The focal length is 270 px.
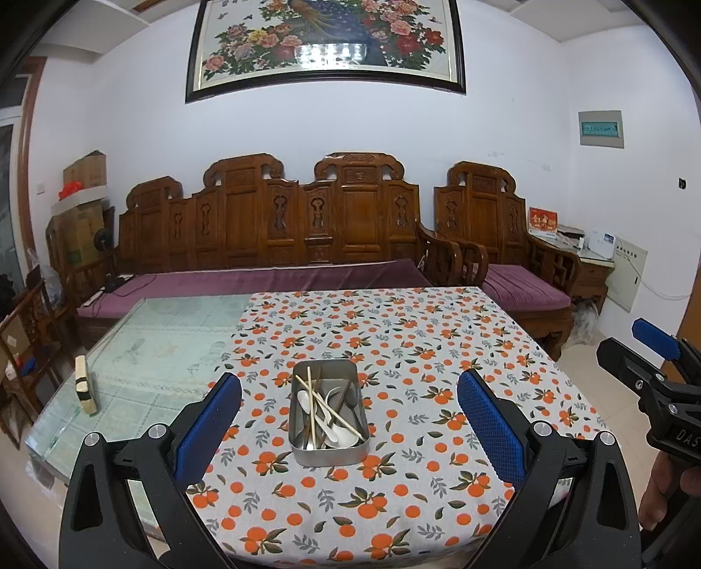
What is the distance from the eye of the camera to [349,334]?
2.287 ft

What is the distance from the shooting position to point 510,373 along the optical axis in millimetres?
534

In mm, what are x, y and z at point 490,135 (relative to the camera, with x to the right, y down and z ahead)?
(931, -1078, 1377)

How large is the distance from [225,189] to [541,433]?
1.74 meters

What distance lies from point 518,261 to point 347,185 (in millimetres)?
1244

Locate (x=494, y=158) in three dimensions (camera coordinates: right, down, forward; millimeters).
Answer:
(965, -934, 1437)

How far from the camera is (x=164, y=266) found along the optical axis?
1490 millimetres

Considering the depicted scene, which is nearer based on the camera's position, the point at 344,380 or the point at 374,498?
the point at 374,498

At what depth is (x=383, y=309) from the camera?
0.82 metres

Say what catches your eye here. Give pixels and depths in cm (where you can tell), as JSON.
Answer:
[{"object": "metal tray", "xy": [329, 453], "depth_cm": 34.3}, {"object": "small block", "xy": [83, 385]}, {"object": "side cabinet", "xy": [592, 267]}, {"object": "carved wooden sofa", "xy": [285, 245], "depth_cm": 151.3}, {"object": "orange-patterned tablecloth", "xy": [394, 342], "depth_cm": 66.6}]

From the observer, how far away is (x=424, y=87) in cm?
124.9

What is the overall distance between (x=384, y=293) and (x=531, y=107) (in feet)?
6.14

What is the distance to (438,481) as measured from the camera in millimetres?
324

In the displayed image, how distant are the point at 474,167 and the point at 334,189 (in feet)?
2.96

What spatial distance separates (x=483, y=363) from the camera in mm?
573

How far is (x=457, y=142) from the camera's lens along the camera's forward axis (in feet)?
4.61

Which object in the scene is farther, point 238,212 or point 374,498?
point 238,212

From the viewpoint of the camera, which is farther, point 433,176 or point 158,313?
point 433,176
